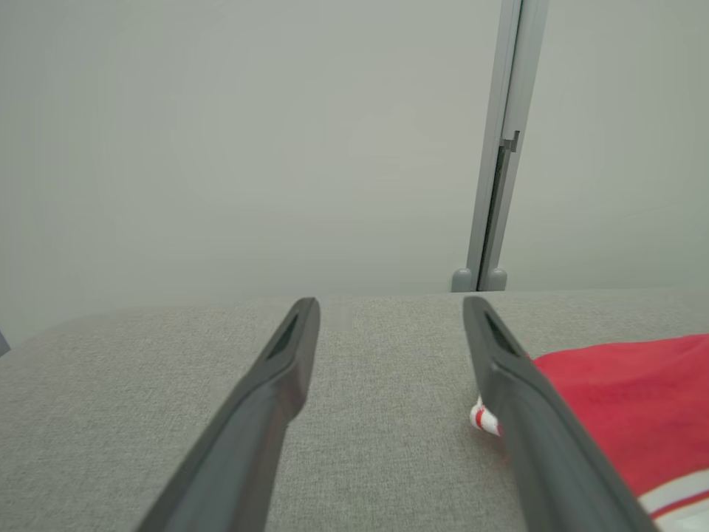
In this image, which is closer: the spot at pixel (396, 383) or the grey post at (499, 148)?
Looks like the spot at pixel (396, 383).
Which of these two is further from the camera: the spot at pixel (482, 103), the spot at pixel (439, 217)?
The spot at pixel (439, 217) is farther.
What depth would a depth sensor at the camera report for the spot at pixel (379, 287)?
I'd say 74.8 centimeters.
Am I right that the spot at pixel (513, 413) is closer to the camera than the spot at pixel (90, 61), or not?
yes
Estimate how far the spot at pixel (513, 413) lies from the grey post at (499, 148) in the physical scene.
About 66.3 centimeters, straight-line.
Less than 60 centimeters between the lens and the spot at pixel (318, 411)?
yes
